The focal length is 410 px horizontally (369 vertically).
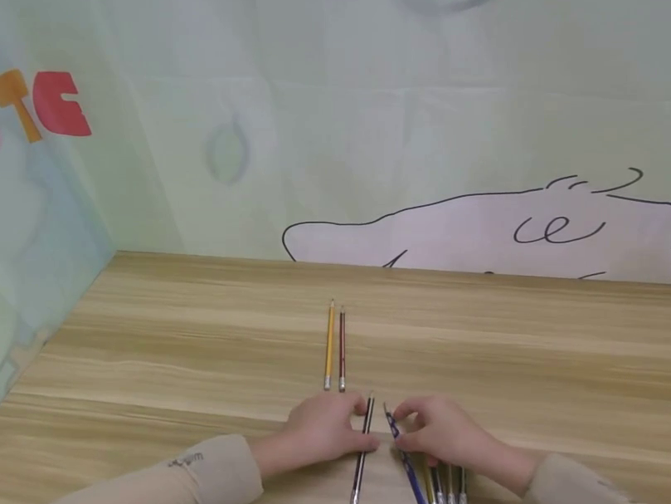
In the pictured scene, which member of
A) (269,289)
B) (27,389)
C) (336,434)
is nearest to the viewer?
(336,434)

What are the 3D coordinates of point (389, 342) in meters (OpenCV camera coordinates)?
(0.073, 0.139, 0.581)

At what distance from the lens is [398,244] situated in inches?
26.64

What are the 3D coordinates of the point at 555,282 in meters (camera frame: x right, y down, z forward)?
(0.350, 0.054, 0.692)

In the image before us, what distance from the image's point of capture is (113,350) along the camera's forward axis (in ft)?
1.771

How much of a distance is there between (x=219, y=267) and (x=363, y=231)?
25.5 centimetres

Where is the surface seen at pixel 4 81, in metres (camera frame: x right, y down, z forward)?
(-0.394, -0.226, 0.441)

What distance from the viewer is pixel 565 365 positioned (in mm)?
565

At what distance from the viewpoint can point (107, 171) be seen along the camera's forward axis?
0.596m

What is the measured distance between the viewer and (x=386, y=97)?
49.0cm

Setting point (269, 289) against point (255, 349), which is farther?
point (269, 289)

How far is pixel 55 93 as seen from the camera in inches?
19.78

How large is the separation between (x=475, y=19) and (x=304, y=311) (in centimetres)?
46.0

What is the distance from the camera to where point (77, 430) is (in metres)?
0.451

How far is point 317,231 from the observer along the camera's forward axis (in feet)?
2.164

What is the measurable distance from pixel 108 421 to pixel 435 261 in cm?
53.5

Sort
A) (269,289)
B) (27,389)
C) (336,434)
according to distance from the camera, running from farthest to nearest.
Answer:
(269,289)
(27,389)
(336,434)

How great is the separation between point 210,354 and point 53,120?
1.381ft

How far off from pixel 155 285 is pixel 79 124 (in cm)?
29.0

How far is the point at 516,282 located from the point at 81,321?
682 mm

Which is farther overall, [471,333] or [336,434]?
[471,333]

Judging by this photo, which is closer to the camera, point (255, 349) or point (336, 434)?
point (336, 434)

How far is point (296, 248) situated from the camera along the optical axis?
0.688 m
